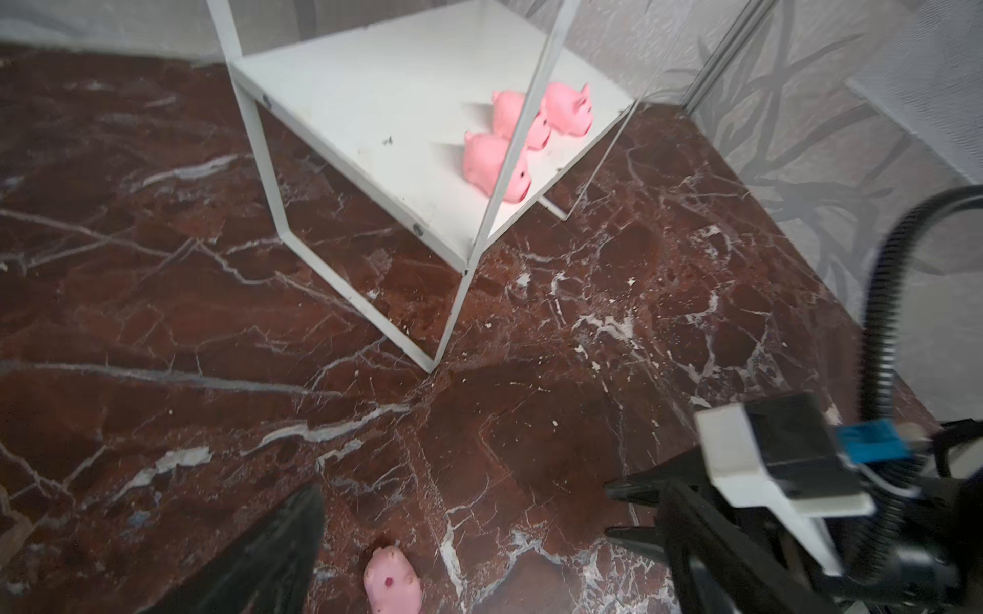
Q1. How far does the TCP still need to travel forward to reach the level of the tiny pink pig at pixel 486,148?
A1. About 6.5 inches along the axis.

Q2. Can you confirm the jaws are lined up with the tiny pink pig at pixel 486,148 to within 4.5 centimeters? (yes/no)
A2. no

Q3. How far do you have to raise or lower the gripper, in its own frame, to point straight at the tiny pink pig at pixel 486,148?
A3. Move the gripper 2.9 inches up.

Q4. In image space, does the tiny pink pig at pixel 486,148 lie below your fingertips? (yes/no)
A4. No.

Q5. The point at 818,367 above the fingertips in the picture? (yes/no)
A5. Yes.

